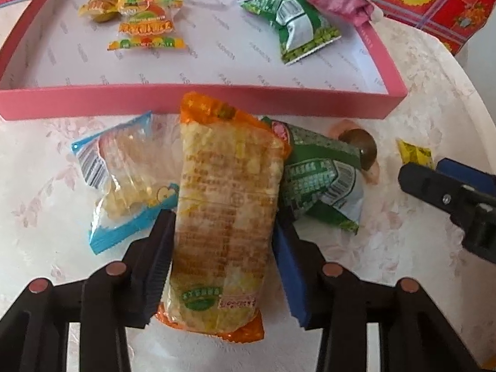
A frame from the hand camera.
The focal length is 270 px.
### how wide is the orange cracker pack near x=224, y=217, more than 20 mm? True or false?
True

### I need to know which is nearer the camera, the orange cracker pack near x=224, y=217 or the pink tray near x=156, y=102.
The orange cracker pack

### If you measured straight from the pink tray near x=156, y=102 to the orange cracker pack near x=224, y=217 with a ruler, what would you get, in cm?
7 cm

